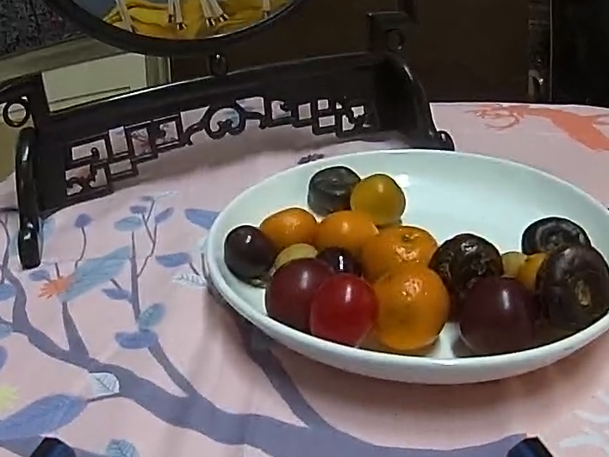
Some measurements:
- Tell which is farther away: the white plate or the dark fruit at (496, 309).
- Farther: the white plate
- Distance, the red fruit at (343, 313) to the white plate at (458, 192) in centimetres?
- Somewhere around 20.9 cm.
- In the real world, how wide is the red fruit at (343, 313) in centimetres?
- That'd be about 2.9 cm.
